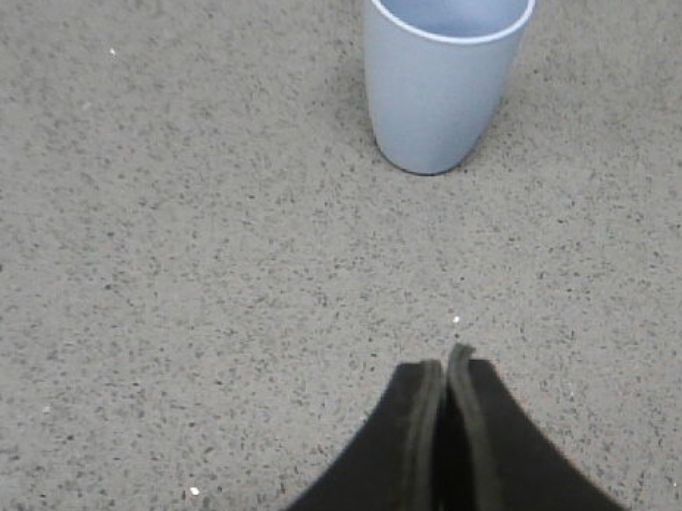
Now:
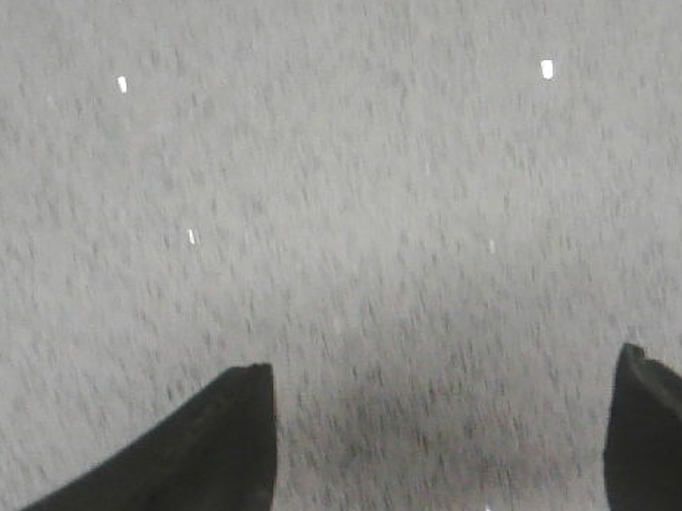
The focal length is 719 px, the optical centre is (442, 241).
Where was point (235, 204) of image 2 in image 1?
[188, 108]
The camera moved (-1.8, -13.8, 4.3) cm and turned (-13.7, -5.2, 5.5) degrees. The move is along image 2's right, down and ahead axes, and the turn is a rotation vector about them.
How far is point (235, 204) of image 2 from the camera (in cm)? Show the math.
In image 1: (188, 108)
Lens distortion: small
Corrected for the turn = (188, 108) rotated by (13.7, 5.2, -5.5) degrees = (224, -51)
Shift in y = -51 − 204 = -255 px
Pixels from centre = -51 − 241 = -292 px
Depth = (focal length × move down − pixels from centre × move ahead) / shift = (719 × (-13.8) − (-292) × 4.3) / (-255) = (-9922.2 − (-1255.6)) / (-255) = -8666.6 / (-255) = 34.0 cm
